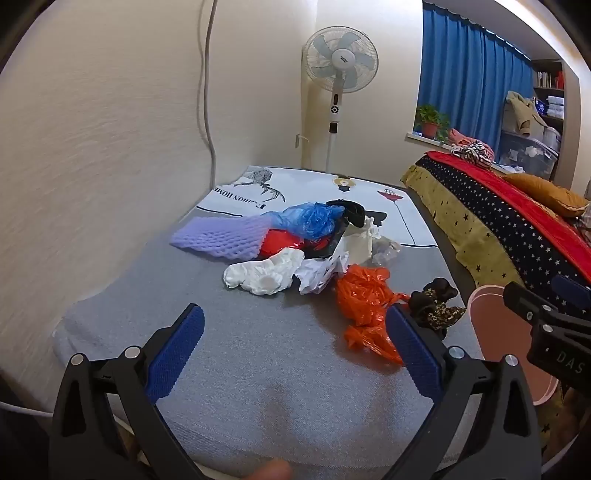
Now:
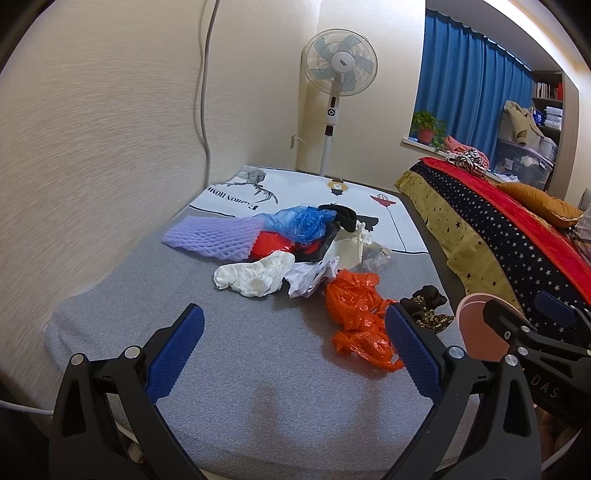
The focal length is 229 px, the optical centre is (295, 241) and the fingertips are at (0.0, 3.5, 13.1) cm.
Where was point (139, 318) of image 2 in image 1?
[148, 321]
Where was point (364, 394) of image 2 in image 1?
[376, 389]
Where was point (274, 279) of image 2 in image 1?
[284, 276]
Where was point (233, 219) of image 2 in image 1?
[241, 219]
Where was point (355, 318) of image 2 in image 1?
[367, 313]
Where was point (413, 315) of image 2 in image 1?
[424, 310]
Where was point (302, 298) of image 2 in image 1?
[313, 294]
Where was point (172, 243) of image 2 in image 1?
[180, 244]
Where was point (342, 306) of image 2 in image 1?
[353, 301]
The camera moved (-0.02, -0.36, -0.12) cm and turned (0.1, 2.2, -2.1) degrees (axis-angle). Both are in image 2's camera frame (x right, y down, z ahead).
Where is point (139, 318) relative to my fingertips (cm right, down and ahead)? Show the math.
Match in image 1: (148, 321)
Lens distortion: too large to triangulate
Depth by eye ≈ 19.6 cm
Right of the camera ≈ -17.1 cm
Down from the camera ≈ 8.5 cm
Offset = (right, down, depth) - fingertips = (-17.1, 8.5, 19.6) - (0.0, 3.5, 13.1) = (-17.1, 5.0, 6.5) cm
Between the fingers? no
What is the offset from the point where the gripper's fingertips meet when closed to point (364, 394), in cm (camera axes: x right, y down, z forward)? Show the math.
Match in image 1: (376, 389)
Lens distortion: too large to triangulate
Depth by eye ≈ 16.9 cm
Right of the camera ≈ 6.3 cm
Down from the camera ≈ 14.1 cm
Offset = (right, down, depth) - fingertips = (6.3, 14.1, 16.9) - (0.0, 3.5, 13.1) = (6.3, 10.6, 3.8) cm
Between the fingers? no
